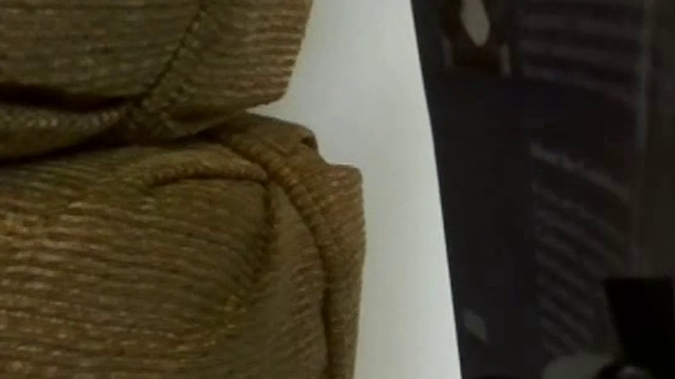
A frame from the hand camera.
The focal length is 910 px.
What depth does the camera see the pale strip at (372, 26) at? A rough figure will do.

399 mm

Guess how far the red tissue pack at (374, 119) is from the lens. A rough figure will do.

No red tissue pack in view, so I can't say.

